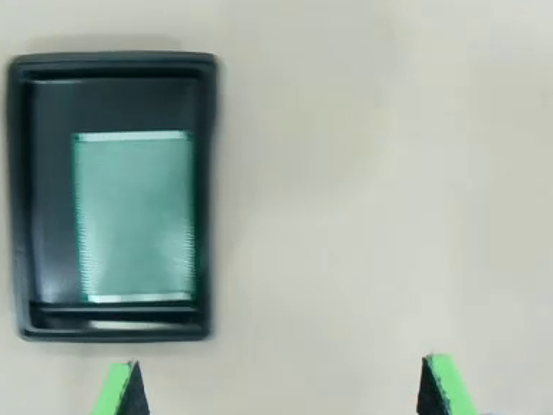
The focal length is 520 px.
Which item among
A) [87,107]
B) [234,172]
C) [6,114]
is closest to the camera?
[6,114]

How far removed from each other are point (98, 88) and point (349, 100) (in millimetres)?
174

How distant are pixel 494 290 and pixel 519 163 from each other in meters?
0.110

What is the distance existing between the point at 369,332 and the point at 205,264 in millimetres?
148

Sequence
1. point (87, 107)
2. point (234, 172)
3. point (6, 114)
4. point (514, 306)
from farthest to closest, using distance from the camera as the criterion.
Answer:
point (514, 306) > point (234, 172) > point (87, 107) > point (6, 114)

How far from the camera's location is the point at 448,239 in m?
0.398

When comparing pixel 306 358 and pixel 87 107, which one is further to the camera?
pixel 306 358

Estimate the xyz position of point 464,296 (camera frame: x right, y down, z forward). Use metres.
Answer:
(0.157, 0.074, 0.410)

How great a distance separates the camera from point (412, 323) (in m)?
0.404

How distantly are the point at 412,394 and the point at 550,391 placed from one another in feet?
0.545

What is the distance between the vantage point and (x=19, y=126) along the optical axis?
29.9 centimetres

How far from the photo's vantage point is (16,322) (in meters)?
0.317

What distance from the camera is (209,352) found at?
376 millimetres

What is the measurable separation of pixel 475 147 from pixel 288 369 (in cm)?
22.8

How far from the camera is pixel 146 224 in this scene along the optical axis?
0.348m

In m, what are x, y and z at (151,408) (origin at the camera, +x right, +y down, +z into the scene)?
(-0.097, 0.155, 0.375)

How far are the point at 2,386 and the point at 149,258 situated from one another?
162 mm

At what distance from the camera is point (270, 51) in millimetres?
347

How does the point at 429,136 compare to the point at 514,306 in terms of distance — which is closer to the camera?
the point at 429,136

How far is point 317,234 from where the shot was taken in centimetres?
37.6

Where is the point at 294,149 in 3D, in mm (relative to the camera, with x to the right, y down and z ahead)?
(13, -41, 362)

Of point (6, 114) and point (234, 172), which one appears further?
point (234, 172)

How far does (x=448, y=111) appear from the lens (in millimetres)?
380
